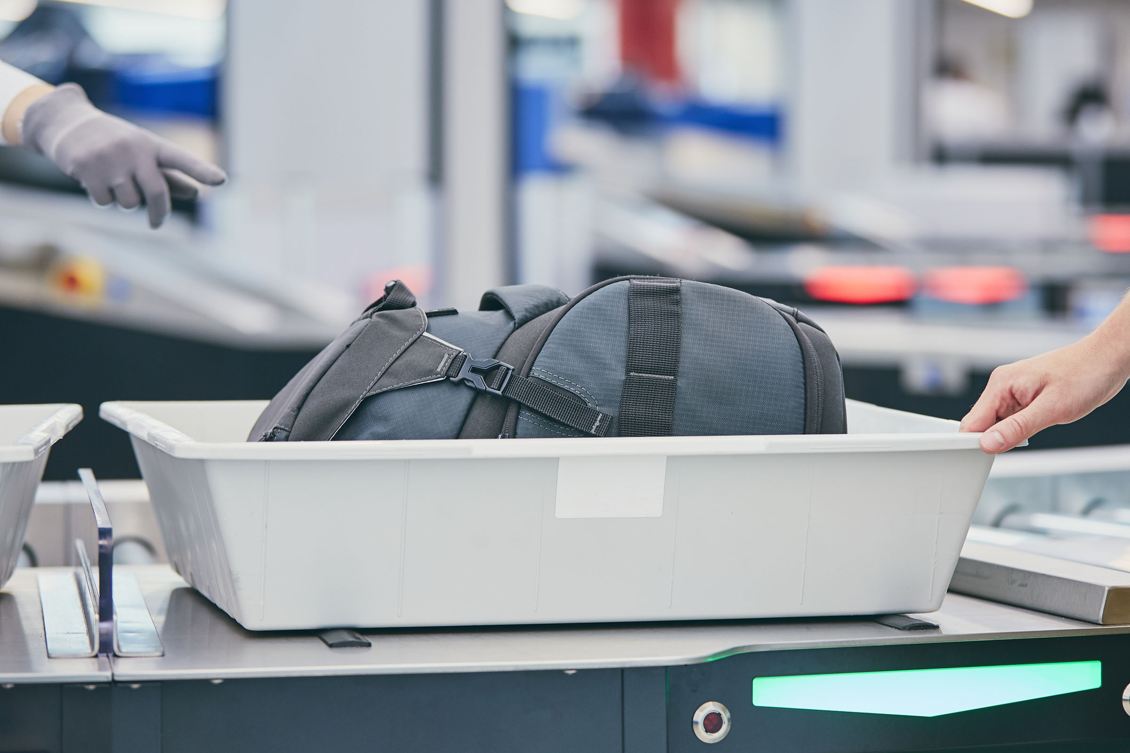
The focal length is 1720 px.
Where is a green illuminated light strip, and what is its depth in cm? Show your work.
Location: (927, 689)
Opposite edges: (754, 699), (1100, 678)
Size in pixels = √((1100 − 754)² + (699 − 678)²) = 347 px
True size ≈ 27.0 cm
Distance = focal length × true size / size in pixels = 1720 × 27.0 / 347 = 133.8 cm
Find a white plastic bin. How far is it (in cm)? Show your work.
Location: (555, 523)
Opposite edges: (162, 523), (969, 523)
Size in pixels = 969 − 162 = 807 px
True size ≈ 61.6 cm
Distance = focal length × true size / size in pixels = 1720 × 61.6 / 807 = 131.3 cm
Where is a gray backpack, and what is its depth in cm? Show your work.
Location: (569, 367)
Opposite edges: (267, 408), (836, 358)
Size in pixels = √((836 − 267)² + (408 − 358)²) = 571 px
True size ≈ 45.3 cm
Distance = focal length × true size / size in pixels = 1720 × 45.3 / 571 = 136.5 cm
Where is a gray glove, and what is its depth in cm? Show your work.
Location: (113, 154)
Opposite edges: (27, 111), (195, 194)
Size in pixels = √((195 − 27)² + (194 − 111)²) = 187 px
True size ≈ 17.5 cm
Distance = focal length × true size / size in pixels = 1720 × 17.5 / 187 = 161.0 cm
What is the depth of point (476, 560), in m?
1.309
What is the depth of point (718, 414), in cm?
136.7
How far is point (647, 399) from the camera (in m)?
1.352
